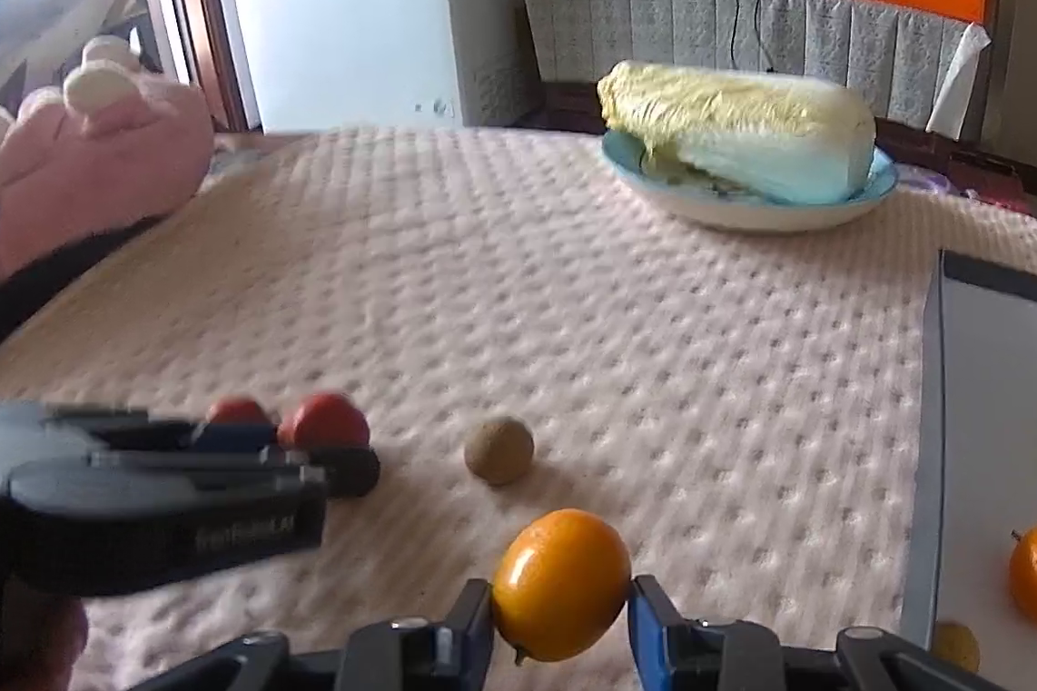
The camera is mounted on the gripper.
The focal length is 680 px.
In this image, is the orange fruit seen at column 563, row 582 narrower than 5 centimeters? Reply YES or NO.
Answer: YES
depth from camera for the orange fruit seen at column 563, row 582
[cm] Digits only.
Answer: 13.1
How far do you reckon the orange fruit seen at column 563, row 582 is from the blue-rimmed plate seen at column 729, row 209? [cm] Digits only.
Answer: 30.2
